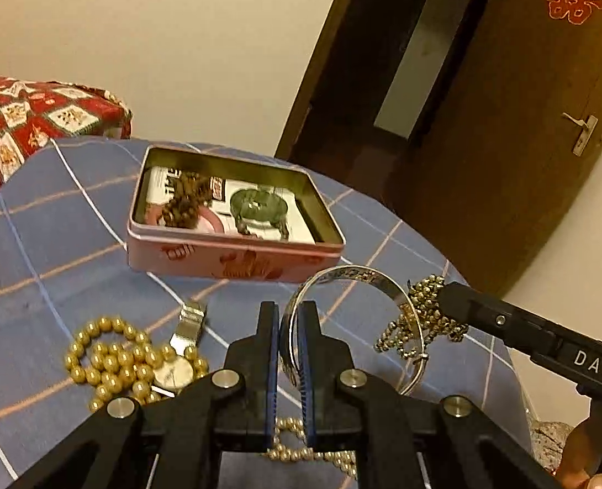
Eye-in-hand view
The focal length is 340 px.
### Estimate the camera's range to the surface at (185, 90). Measure in inches. No need to be exact.
Approx. 52 inches.

### I'd like the distance from the camera to the surface at (223, 410). Measure in inches. No need to be exact.
Approx. 3 inches.

### Seen from the camera, which is farther off, the surface at (409, 425) or the surface at (163, 261)?
The surface at (163, 261).

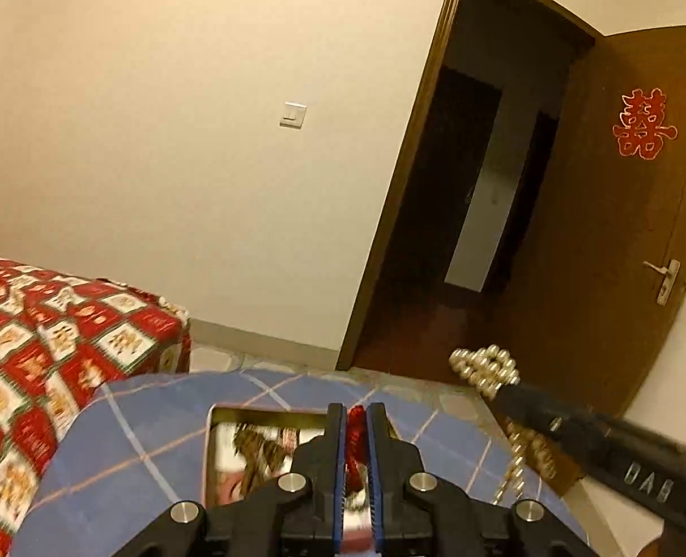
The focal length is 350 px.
### Estimate the camera's range to the surface at (264, 255). Measure in inches. No need to be exact.
Approx. 56 inches.

### I'd like the distance from the camera to the surface at (63, 262). Measure in inches. No need to be exact.
Approx. 52 inches.

### Seen from the camera, which is farther off, the surface at (330, 341) or the surface at (379, 302)?
The surface at (379, 302).

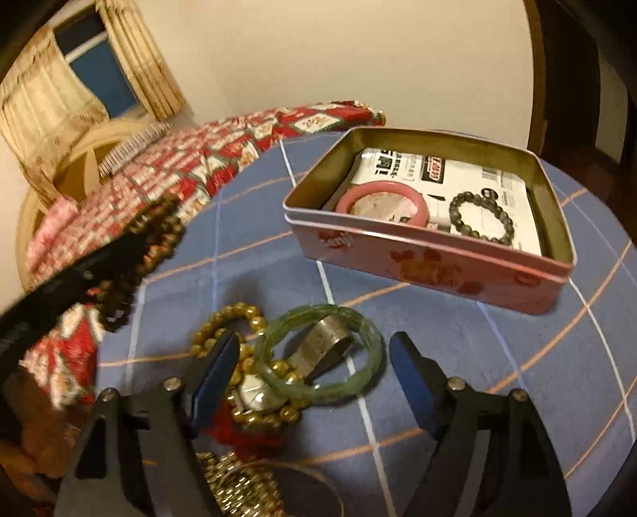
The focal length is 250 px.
### Estimate the camera's range to the surface at (307, 122). Measure in inches. No need to be exact.
Approx. 16 inches.

### I'd like the distance from the camera to the surface at (147, 329). Measure in inches. No need to be exact.
Approx. 7 inches.

### Seen from the camera, which is farther off, the surface at (262, 156) or the surface at (474, 375)?
The surface at (262, 156).

